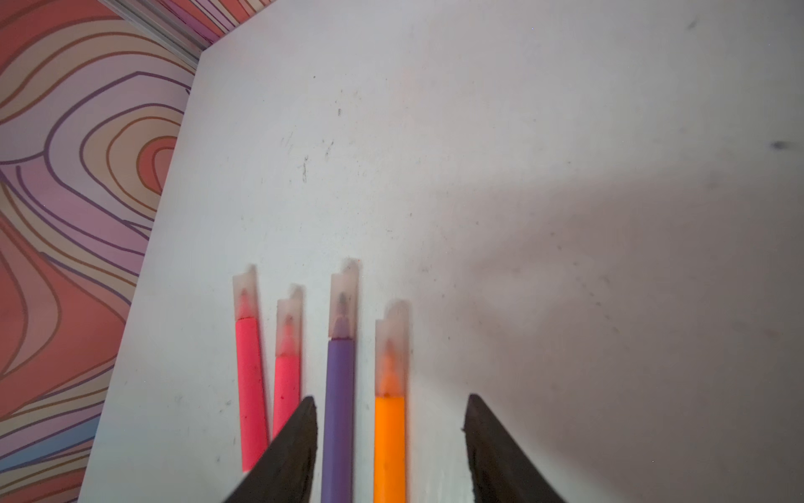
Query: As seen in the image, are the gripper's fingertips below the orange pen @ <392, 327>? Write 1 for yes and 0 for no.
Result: 1.
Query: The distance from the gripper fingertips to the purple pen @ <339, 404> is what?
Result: 7.1cm.
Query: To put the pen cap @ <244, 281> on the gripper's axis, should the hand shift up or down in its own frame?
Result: Down.
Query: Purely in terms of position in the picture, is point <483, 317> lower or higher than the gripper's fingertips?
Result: Higher.
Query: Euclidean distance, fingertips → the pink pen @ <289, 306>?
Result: 12.3cm.
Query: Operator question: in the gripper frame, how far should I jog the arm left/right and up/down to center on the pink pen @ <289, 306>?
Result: Left 6.5cm; down 3.4cm.
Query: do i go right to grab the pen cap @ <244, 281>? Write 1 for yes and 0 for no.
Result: 0
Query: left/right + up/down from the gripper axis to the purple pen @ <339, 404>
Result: Left 2.4cm; down 5.3cm.
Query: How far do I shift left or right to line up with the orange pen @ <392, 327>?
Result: Right 0.5cm.
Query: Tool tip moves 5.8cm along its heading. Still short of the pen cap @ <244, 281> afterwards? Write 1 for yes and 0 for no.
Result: 1
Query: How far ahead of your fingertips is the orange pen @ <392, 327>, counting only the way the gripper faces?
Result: 6.2cm.
